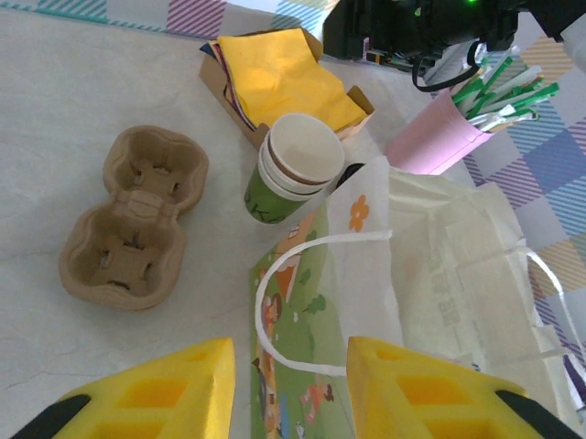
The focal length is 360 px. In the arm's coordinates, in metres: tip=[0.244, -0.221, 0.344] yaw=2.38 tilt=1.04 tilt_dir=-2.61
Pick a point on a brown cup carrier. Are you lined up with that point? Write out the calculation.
Brown cup carrier: at (121, 256)
Spot straight below the gripper: (150, 409)
Error right in the picture ≈ -0.057 m
Error up in the picture ≈ 0.145 m
Picture right, in the arm's axes = (cos(yaw), sin(yaw)) = (cos(2.38), sin(2.38)) = (-0.724, 0.690)
Picture up, in the arm's axes = (-sin(yaw), cos(yaw)) = (-0.690, -0.724)
Move = error right × picture right + error up × picture up = -0.057 × (-0.724, 0.690) + 0.145 × (-0.690, -0.724) = (-0.059, -0.144) m
Goal = tip + move = (0.244, -0.221) + (-0.059, -0.144) = (0.185, -0.365) m
Distance to move = √((-0.059)² + (-0.144)²) = 0.156 m
Lined up (within 0.02 m)? 0.156 ≥ 0.02, so no
